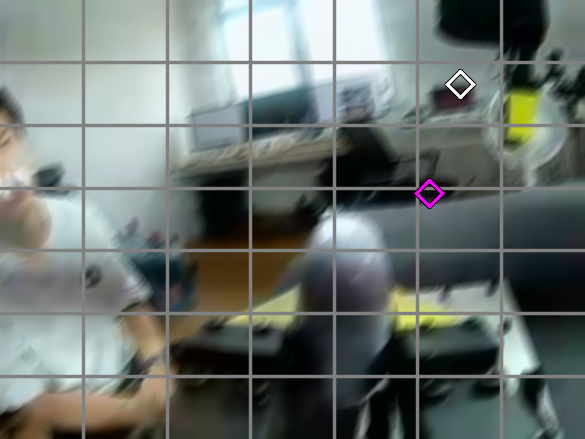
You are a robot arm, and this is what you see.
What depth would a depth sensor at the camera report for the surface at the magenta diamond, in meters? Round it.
1.8 m
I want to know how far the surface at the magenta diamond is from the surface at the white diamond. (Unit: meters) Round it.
1.2 m
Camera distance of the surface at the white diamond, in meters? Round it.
2.3 m
